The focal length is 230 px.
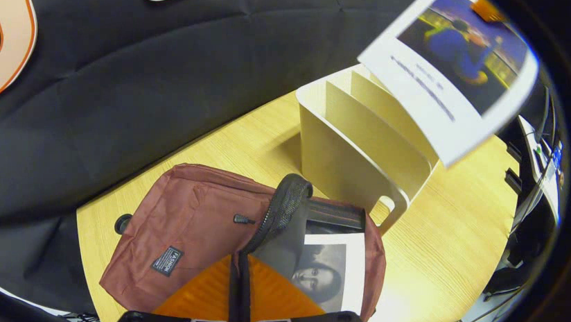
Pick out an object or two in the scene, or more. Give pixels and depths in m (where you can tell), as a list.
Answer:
- cream bookshelf (355, 146): 0.294 m
- maroon schoolbag (188, 230): 0.286 m
- grey portrait cover (333, 268)

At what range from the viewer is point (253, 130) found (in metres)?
0.556

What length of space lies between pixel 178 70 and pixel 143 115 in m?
0.124

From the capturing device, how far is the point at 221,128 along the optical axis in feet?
1.841

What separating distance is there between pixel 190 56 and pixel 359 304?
1.735 ft

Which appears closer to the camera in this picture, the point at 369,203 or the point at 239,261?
the point at 239,261

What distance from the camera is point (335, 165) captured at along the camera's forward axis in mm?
355

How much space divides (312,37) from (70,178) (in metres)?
0.717

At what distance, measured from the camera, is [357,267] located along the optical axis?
0.261 meters

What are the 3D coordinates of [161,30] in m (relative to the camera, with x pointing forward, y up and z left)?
(0.267, 0.256, 0.186)

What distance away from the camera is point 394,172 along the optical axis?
1.194ft

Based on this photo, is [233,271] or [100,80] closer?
[233,271]

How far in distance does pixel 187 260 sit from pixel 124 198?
282 millimetres

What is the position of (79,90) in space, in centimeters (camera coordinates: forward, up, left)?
(22.8, 14.4, 32.5)

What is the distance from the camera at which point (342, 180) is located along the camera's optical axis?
36.3cm

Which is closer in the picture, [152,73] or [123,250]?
[123,250]

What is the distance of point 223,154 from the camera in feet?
1.650

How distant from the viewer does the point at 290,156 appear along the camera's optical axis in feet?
1.651
